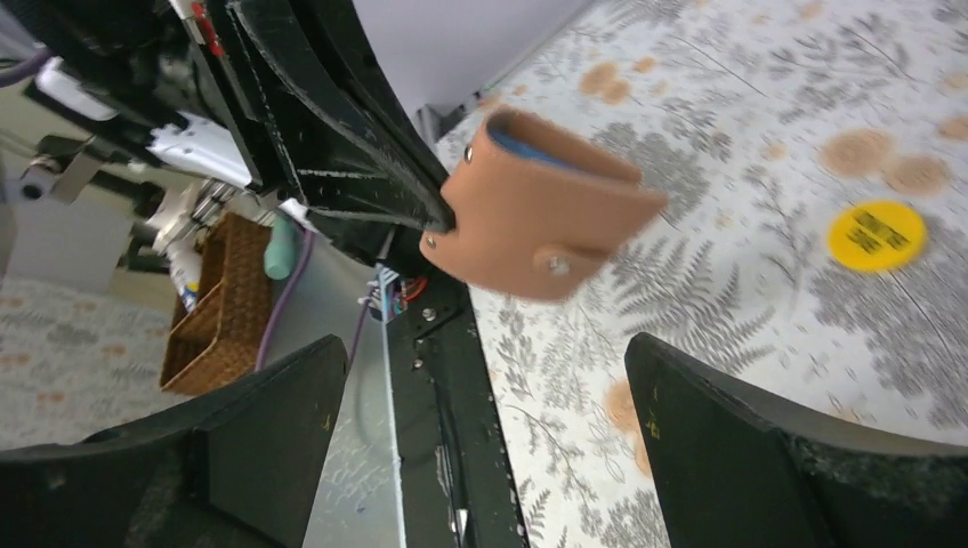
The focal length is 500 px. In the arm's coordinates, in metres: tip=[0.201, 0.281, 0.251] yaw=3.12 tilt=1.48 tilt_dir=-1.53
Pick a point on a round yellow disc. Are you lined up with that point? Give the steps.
Round yellow disc: pixel (878, 233)
Spot straight below the gripper: (723, 476)
Offset right in the image ≈ 0.130 m
Offset up in the image ≈ 0.129 m
Image right, in the arm's axes = (cos(yaw), sin(yaw)) = (cos(3.12), sin(3.12)) = (-1.000, 0.022)
Image up, in the arm's axes = (-sin(yaw), cos(yaw)) = (-0.022, -1.000)
Move = offset right * image right + offset up * image up = 0.130 * (-1.000, 0.022) + 0.129 * (-0.022, -1.000) = (-0.133, -0.126) m
Target = tip + move = (0.201, 0.281) + (-0.133, -0.126) = (0.068, 0.155) m
Length of the move = sqrt((-0.133)^2 + (-0.126)^2) = 0.183 m
Lined up (within 0.02 m)? 0.183 >= 0.02, so no
